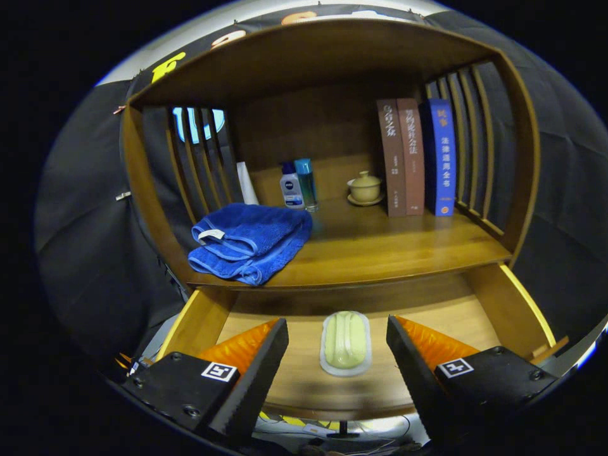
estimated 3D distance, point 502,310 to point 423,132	15 inches
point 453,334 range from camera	8 inches
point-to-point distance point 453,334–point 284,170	20 inches
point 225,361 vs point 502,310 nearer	point 225,361
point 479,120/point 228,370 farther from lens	point 479,120
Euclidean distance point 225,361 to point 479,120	18 inches
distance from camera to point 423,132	12 inches
